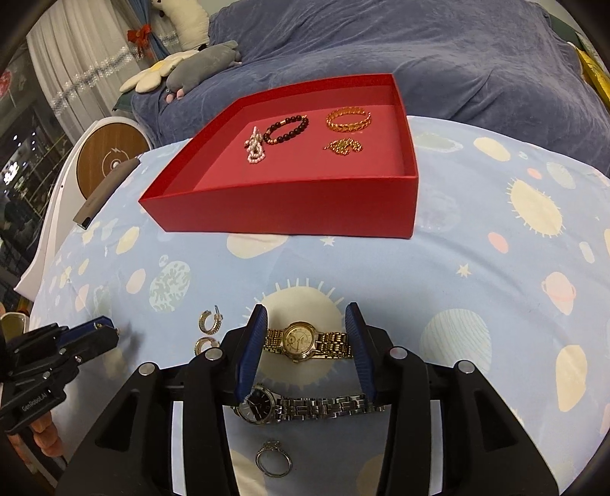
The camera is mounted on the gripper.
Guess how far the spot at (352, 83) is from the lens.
Roughly 256 millimeters from the viewpoint.
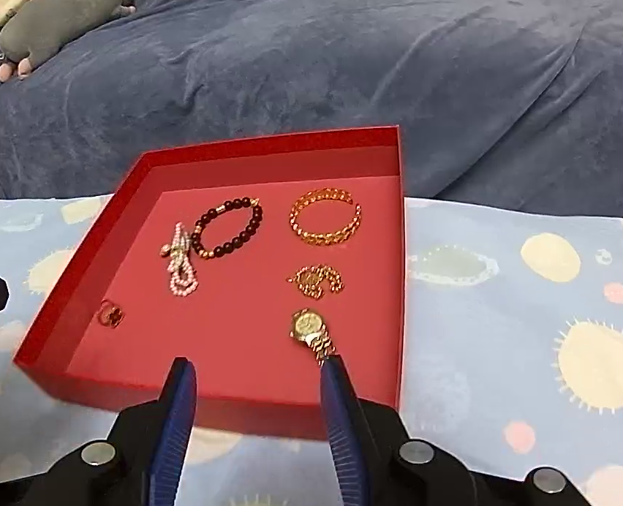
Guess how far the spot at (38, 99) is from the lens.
Roughly 891 millimeters from the viewpoint.
